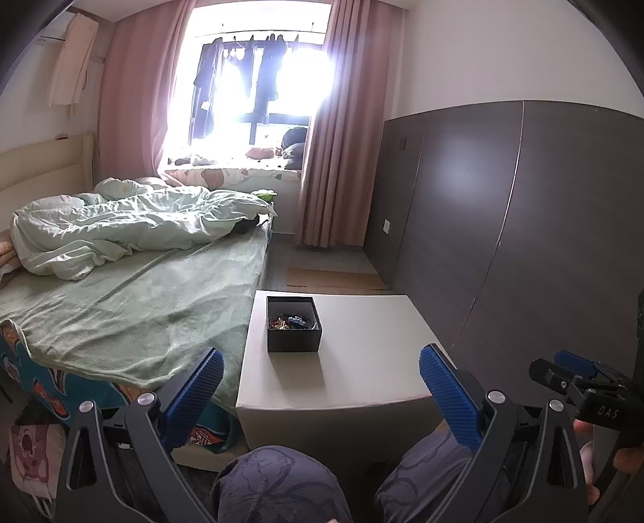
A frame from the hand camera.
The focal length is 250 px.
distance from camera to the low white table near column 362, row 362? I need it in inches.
18.7 in or so.
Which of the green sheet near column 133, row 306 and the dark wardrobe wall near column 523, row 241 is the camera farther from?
My answer is the dark wardrobe wall.
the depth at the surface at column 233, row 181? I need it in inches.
It's roughly 73.8 in from the lens.
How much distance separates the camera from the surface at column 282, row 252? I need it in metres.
The surface at column 282, row 252 sits about 2.009 m away.
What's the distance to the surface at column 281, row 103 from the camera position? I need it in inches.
Looks like 90.4 in.
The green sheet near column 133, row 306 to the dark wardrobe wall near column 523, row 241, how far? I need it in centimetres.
I get 115.7 cm.
